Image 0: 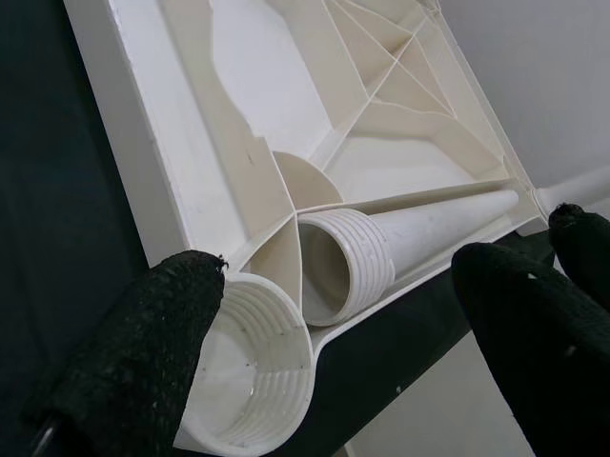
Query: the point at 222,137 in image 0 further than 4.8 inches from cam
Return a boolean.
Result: True
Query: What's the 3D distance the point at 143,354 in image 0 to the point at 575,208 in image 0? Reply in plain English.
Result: Close to 7.5 inches.
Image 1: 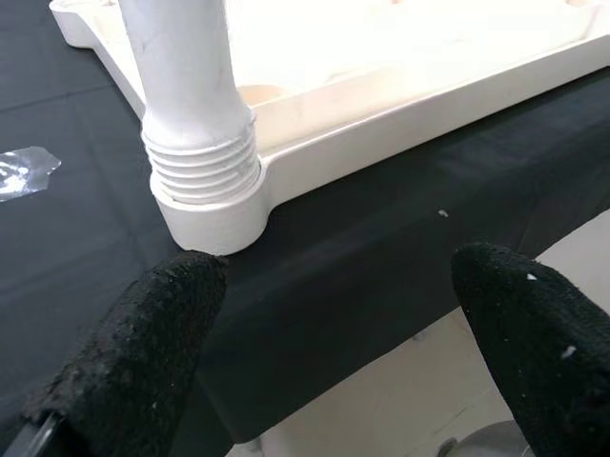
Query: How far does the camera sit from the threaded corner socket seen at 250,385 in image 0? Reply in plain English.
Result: Estimated at 5.7 inches.
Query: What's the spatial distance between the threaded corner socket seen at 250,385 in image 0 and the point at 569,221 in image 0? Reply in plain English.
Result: ~6.1 inches
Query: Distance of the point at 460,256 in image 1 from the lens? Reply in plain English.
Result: It's about 3.9 inches away.
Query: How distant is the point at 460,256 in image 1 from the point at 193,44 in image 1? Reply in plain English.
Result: The distance is about 3.9 inches.
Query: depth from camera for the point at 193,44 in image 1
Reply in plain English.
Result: The point at 193,44 in image 1 sits about 4.7 inches away.
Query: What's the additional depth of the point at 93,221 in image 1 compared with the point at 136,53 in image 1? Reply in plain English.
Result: 3.1 inches more distance.
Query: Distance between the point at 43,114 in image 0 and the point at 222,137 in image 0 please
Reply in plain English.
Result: They're about 2.9 inches apart.
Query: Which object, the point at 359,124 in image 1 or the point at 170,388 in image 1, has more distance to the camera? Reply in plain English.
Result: The point at 359,124 in image 1 is the more distant one.
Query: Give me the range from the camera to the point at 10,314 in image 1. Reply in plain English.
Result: Its depth is about 6.5 inches.
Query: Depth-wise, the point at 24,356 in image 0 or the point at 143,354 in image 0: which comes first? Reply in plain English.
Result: Should be the point at 143,354 in image 0.
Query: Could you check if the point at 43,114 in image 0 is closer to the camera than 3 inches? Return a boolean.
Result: False
